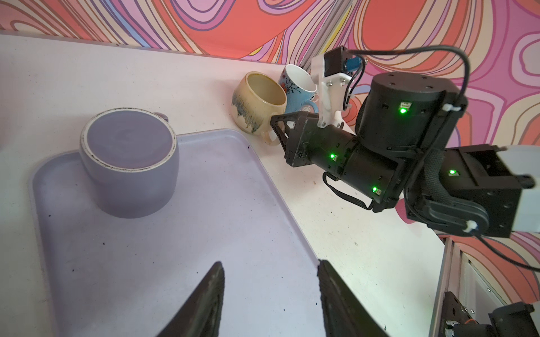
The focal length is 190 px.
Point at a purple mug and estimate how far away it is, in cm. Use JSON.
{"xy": [131, 181], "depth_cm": 17.0}
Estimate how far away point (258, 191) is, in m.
0.322
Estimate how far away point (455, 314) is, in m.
0.383
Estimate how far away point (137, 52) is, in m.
0.365
